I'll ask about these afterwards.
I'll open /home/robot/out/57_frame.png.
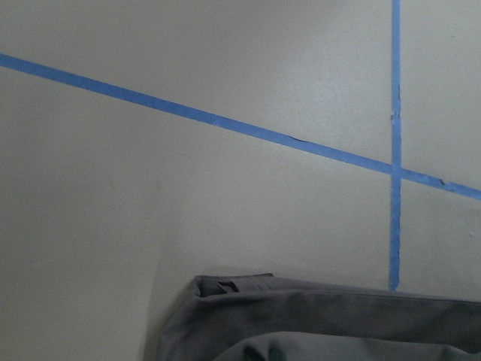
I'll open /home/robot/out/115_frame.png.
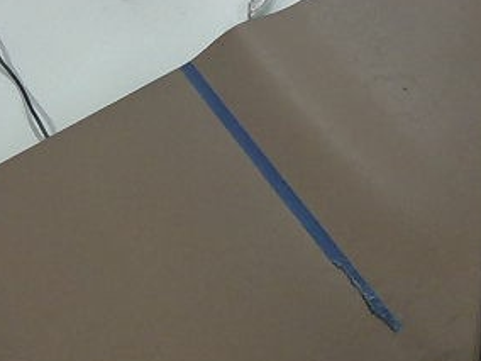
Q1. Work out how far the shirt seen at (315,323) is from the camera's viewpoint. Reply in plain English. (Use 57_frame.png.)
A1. The range from the camera to the shirt seen at (315,323) is 260 mm.

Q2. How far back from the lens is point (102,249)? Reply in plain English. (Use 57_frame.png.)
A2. Seen from the camera, point (102,249) lies at a depth of 239 mm.

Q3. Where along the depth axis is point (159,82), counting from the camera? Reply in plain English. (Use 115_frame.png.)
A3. The depth of point (159,82) is 597 mm.

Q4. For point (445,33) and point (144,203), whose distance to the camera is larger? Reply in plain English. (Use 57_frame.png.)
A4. Of point (445,33) and point (144,203), the camera is farther from point (445,33).

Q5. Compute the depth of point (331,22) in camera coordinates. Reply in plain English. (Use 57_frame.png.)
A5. Looking through the camera, point (331,22) is about 354 mm away.

